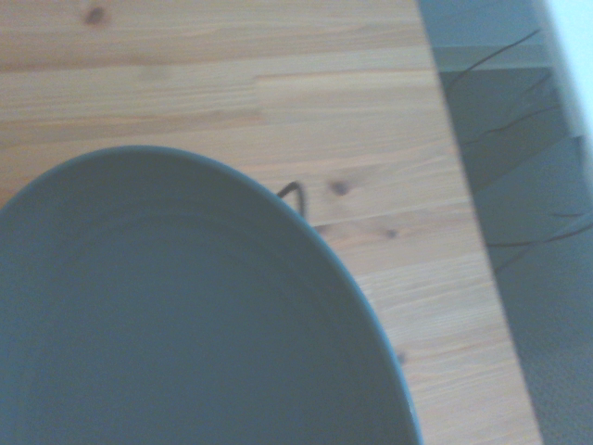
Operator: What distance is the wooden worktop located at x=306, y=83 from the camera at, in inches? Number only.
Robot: 19.1
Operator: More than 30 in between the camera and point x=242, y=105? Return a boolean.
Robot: false
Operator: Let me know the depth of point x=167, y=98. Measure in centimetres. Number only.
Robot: 43.9
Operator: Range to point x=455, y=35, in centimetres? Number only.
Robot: 145.4
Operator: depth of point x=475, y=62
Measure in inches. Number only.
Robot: 62.3
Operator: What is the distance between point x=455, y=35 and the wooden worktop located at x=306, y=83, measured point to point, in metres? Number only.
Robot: 1.113
